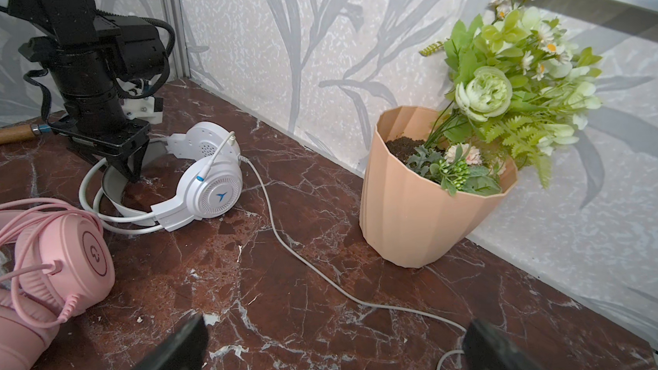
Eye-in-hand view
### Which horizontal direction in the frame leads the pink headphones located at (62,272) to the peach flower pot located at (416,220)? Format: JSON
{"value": "right"}

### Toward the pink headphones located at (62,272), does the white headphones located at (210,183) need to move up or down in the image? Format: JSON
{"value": "down"}

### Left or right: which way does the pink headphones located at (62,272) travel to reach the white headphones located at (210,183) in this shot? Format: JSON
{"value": "right"}

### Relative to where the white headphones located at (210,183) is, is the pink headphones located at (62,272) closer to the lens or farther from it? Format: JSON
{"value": "closer"}

